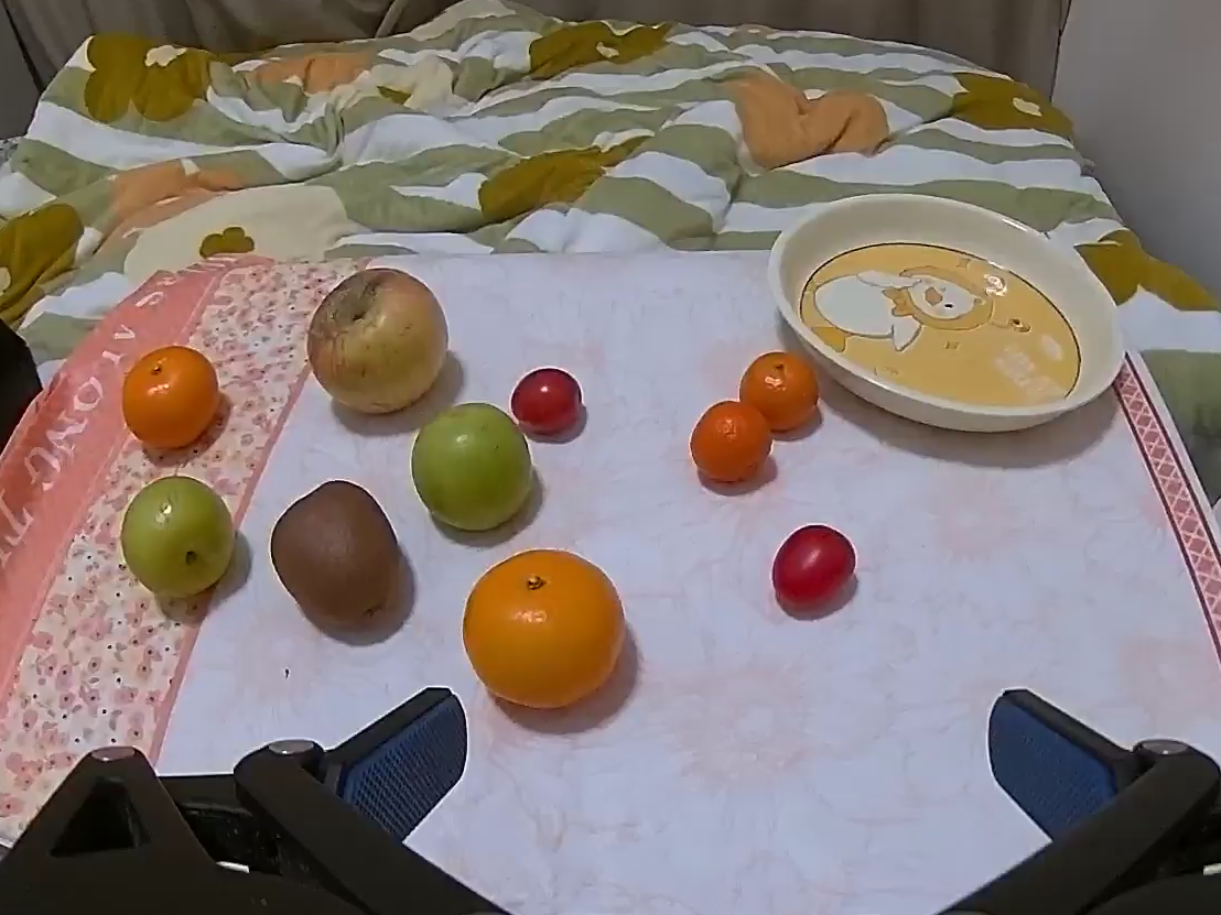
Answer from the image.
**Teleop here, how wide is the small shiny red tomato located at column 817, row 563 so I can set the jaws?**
The small shiny red tomato located at column 817, row 563: about 3.6 cm.

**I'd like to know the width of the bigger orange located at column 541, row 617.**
5.7 cm or so.

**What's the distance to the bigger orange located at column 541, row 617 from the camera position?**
Approximately 27.3 cm.

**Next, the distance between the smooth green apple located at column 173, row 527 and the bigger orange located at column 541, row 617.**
Roughly 17.4 cm.

